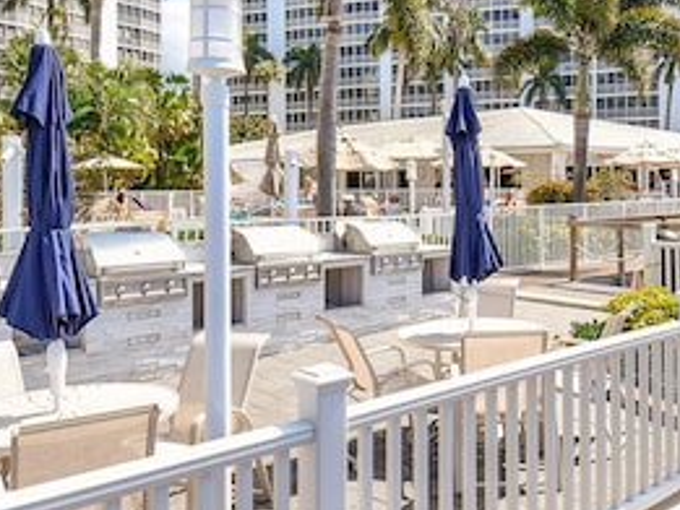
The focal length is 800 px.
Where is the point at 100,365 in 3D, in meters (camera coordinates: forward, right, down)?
(7.66, -2.12, 0.98)

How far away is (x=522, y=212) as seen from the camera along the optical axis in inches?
565

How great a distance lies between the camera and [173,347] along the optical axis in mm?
8032

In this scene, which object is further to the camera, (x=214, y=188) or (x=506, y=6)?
(x=506, y=6)

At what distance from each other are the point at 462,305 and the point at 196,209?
1420 centimetres

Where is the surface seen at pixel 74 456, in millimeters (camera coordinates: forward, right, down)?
(3267, -993, 761)

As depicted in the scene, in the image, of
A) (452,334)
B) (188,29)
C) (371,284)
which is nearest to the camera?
(188,29)

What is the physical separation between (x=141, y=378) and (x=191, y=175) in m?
16.2

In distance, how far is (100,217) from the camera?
16.0m

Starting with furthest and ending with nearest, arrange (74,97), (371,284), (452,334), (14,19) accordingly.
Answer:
(14,19), (74,97), (371,284), (452,334)

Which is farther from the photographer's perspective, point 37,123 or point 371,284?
point 371,284

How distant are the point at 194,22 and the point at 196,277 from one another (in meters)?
5.42

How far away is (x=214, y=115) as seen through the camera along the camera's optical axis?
2.95 m

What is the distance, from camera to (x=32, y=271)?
15.2 ft

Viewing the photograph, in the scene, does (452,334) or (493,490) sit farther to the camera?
(452,334)

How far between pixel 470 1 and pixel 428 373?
38.2 ft

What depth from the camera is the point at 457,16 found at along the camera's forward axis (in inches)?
692

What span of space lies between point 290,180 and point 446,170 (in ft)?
24.3

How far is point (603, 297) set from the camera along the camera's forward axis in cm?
1169

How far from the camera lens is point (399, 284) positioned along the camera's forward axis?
10.3m

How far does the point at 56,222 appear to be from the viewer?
468 centimetres

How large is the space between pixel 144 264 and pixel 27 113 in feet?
10.6

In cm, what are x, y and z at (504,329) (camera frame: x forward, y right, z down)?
(568, 119, 53)
